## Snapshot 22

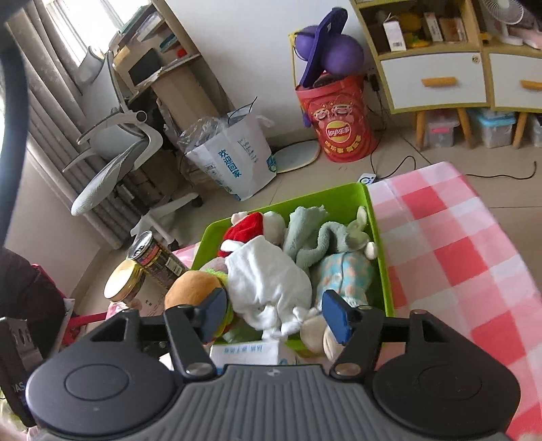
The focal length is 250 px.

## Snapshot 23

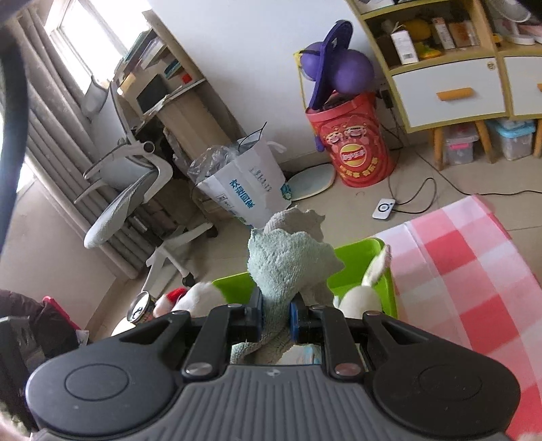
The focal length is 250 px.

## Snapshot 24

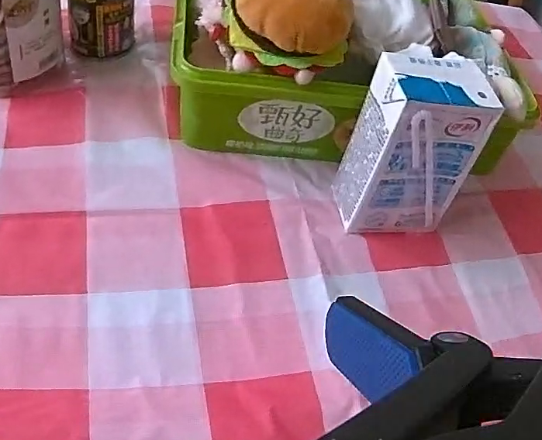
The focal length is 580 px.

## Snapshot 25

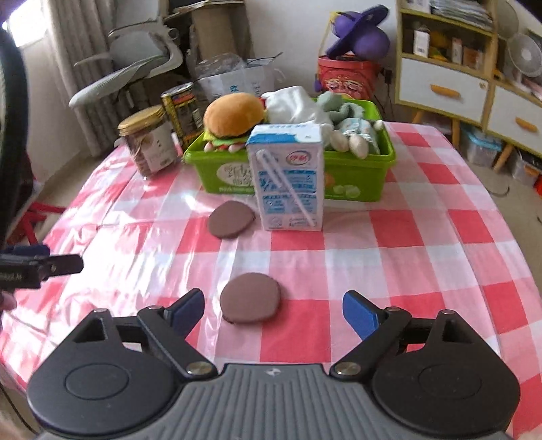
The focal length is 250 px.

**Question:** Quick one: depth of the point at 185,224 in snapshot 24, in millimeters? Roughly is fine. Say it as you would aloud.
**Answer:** three hundred thirty-three millimetres

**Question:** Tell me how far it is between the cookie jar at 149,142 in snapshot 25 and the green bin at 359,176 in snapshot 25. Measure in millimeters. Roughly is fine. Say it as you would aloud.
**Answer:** three hundred fifteen millimetres

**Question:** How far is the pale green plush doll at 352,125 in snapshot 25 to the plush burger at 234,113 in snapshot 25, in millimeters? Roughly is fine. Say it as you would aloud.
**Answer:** one hundred thirty-six millimetres

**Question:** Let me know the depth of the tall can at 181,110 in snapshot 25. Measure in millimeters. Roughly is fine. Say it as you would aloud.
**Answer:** three hundred forty-three millimetres

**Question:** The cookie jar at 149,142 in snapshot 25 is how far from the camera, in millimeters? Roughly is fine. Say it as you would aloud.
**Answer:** three hundred forty-eight millimetres

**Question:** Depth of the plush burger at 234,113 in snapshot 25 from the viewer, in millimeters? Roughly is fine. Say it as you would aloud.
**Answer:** two hundred forty-three millimetres

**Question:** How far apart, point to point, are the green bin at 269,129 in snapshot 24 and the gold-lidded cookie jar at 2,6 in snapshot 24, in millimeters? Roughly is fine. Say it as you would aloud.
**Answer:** one hundred eighty-eight millimetres

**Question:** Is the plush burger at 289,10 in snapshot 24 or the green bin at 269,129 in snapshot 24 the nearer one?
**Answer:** the plush burger

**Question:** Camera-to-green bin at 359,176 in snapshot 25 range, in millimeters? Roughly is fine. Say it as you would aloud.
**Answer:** two hundred sixty-one millimetres

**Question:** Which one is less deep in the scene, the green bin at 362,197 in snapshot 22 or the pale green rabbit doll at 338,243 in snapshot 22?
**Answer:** the pale green rabbit doll

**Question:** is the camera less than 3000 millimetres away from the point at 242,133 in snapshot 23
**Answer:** yes

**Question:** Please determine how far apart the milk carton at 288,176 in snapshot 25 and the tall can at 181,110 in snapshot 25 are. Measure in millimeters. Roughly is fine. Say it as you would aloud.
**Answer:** two hundred forty-four millimetres

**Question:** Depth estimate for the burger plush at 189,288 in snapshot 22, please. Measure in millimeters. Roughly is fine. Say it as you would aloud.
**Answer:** two hundred twenty-six millimetres

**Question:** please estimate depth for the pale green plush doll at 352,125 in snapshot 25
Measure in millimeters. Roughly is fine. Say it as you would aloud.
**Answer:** two hundred sixty-six millimetres

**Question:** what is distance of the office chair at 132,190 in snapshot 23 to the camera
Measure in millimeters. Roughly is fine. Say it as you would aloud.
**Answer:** nine hundred fifty-eight millimetres

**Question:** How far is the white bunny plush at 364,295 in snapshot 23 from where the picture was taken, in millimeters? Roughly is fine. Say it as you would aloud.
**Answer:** two hundred five millimetres

